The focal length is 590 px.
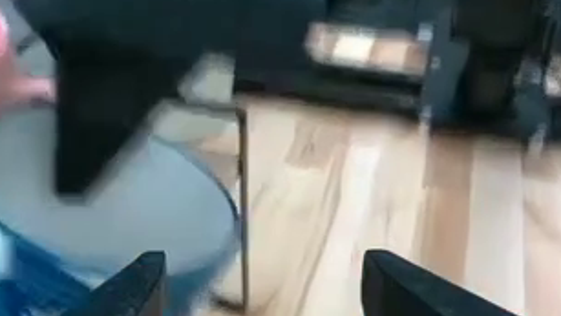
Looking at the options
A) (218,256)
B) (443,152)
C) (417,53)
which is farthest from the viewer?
(417,53)

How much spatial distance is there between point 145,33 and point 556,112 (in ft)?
2.087

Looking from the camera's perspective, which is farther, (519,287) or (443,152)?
(443,152)

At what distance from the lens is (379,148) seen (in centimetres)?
65.8

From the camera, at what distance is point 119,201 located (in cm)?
20.2

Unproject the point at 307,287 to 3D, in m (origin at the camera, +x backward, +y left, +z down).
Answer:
(-0.499, -0.022, 0.109)

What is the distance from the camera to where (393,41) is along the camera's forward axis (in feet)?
2.780

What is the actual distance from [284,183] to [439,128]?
192 millimetres

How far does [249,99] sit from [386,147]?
0.588ft

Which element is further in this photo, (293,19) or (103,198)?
(103,198)

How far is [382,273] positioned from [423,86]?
626 millimetres

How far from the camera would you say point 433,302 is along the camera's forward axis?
84mm

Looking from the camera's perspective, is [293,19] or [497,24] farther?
[497,24]

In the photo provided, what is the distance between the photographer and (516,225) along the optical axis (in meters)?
0.567

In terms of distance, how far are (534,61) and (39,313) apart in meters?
0.582

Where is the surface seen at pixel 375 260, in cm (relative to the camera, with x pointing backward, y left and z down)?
(-10.4, -1.6, 1.8)

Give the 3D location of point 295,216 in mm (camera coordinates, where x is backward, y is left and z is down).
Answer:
(-568, -12, 56)

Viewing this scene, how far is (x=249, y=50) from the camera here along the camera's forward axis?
0.129 meters

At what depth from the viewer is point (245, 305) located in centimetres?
47.9

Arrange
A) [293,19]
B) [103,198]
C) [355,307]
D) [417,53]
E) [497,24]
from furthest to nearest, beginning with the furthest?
1. [417,53]
2. [497,24]
3. [355,307]
4. [103,198]
5. [293,19]

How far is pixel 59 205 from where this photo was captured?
19.9cm

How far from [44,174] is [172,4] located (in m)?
0.107

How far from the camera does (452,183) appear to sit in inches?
24.15
